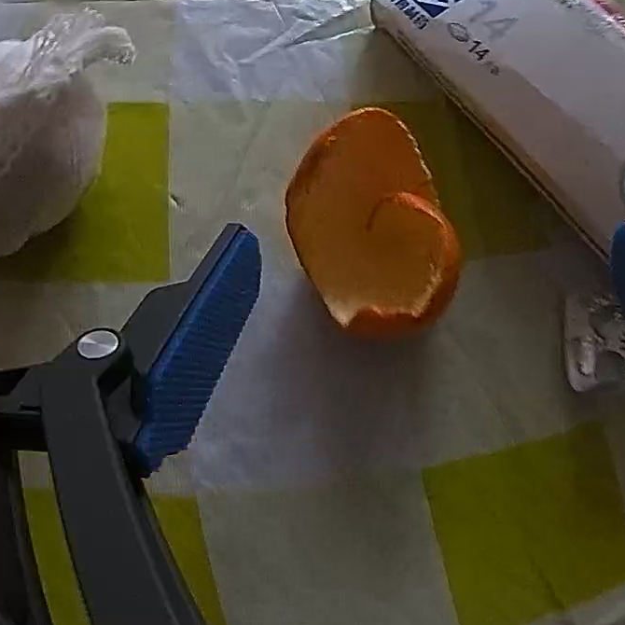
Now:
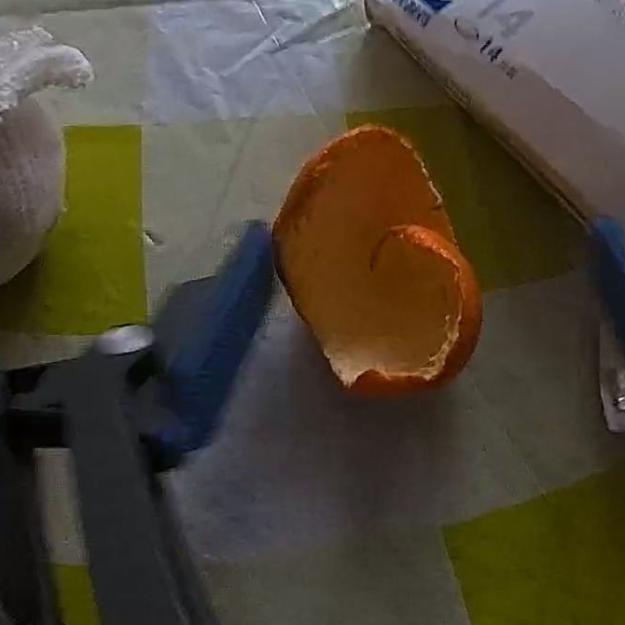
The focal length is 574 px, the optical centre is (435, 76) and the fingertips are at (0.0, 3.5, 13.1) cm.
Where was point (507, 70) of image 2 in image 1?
[492, 69]
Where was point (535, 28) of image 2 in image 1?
[519, 33]
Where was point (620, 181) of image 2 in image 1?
[587, 168]
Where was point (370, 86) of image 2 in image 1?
[372, 80]
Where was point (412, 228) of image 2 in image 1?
[405, 194]
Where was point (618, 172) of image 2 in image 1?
[585, 160]
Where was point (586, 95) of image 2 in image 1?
[561, 93]
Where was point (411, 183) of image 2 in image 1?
[406, 159]
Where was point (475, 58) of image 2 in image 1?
[465, 57]
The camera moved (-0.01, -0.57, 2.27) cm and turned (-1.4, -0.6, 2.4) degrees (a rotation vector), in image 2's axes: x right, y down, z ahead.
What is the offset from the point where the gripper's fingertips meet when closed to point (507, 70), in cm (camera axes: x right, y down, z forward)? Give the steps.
Same point in image 1: (492, 69)
Lens distortion: small
Without the rotation = (492, 69) rotated by (1.4, 0.6, -2.4) degrees = (497, 52)
Shift in y = 52 - 70 = -18 px
Pixels from centre = 52 - 76 = -24 px
Depth = (focal length · move down - pixels from centre · move ahead) / shift = (574 · (-0.57) - (-24) · 2.27) / (-18) = (-327.18 - (-54.48)) / (-18) = -272.7 / (-18) = 15.1 cm
Right of the camera = (x - centre x) · depth / focal length = (507 - 435) · 15.1 / 574 = 1.9 cm
Down from the camera = (y - centre y) · depth / focal length = (70 - 76) · 15.1 / 574 = -0.2 cm
From the fingertips = (right, down, depth) - fingertips = (1.9, -0.2, 15.1) - (0.0, 3.5, 13.1) = (1.9, -3.7, 2.0) cm
Would closing now pinch that exact spot? no
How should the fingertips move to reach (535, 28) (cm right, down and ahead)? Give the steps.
Same point in image 1: (519, 33)
Lens distortion: small
Without the rotation = (519, 33) rotated by (1.4, 0.6, -2.4) degrees = (523, 15)
Shift in y = 15 - 28 = -13 px
Pixels from centre = 15 - 76 = -61 px
Depth = (focal length · move down - pixels from centre · move ahead) / shift = (574 · (-0.57) - (-61) · 2.27) / (-13) = (-327.18 - (-138.47)) / (-13) = -188.71 / (-13) = 14.5 cm
Right of the camera = (x - centre x) · depth / focal length = (535 - 435) · 14.5 / 574 = 2.5 cm
Down from the camera = (y - centre y) · depth / focal length = (28 - 76) · 14.5 / 574 = -1.2 cm
From the fingertips = (right, down, depth) - fingertips = (2.5, -1.2, 14.5) - (0.0, 3.5, 13.1) = (2.5, -4.7, 1.4) cm
Would closing now pinch that exact spot? no
